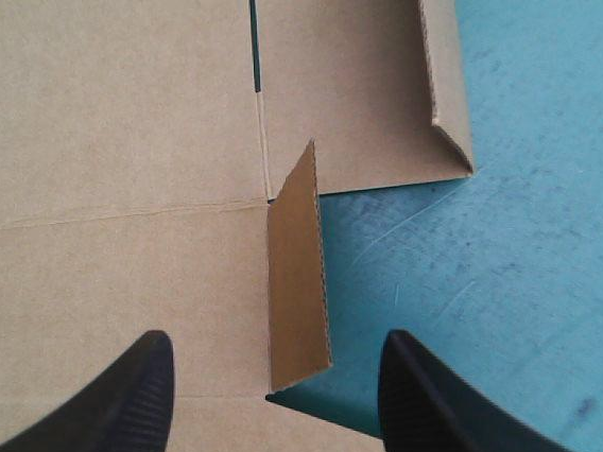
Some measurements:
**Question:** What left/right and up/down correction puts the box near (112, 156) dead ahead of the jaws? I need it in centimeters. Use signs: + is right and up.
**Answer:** -9.1, 0.6

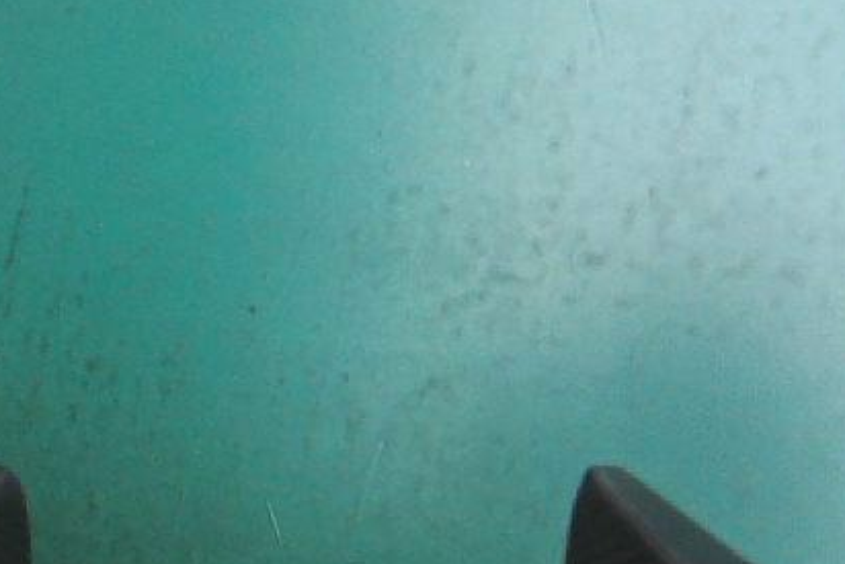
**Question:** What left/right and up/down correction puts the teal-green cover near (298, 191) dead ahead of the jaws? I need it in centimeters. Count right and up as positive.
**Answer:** 0.3, 0.0

